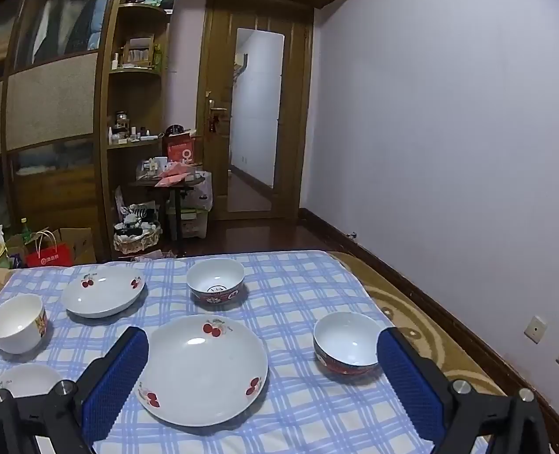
**Question:** Kindly provide the distance between the spot at pixel x=382, y=400 and the spot at pixel x=304, y=28. [mm] Roughly is fine. Say it as you would aloud.
**Answer:** Two thousand five hundred eighty-two millimetres

**Question:** Is the spot at pixel x=356, y=314 at a shallower depth than the spot at pixel x=382, y=400?
**Answer:** No

**Question:** Which of the spot at pixel x=95, y=109 and the spot at pixel x=358, y=34 is the camera farther from?
**Answer:** The spot at pixel x=358, y=34

**Question:** So how far away from us is the spot at pixel x=187, y=311 in this picture in mm? Roughly is fine. Say it as you would aloud.
**Answer:** Four hundred forty-two millimetres

**Question:** Is distance camera to the spot at pixel x=163, y=305 smaller than 1000 millimetres?
**Answer:** Yes

**Question:** distance camera the spot at pixel x=304, y=28
[mm] Roughly is fine. Say it as you would aloud.
**Answer:** One thousand nine hundred twenty-three millimetres

**Question:** In the actual world, the spot at pixel x=95, y=109 is how far from the spot at pixel x=356, y=314 in mm? Roughly is fine. Say it as you would aloud.
**Answer:** One thousand five hundred thirty-four millimetres

**Question:** Between the spot at pixel x=163, y=305 and the spot at pixel x=358, y=34, how far is it in mm? Roughly is fine. Say it as you would aloud.
**Answer:** Two thousand millimetres

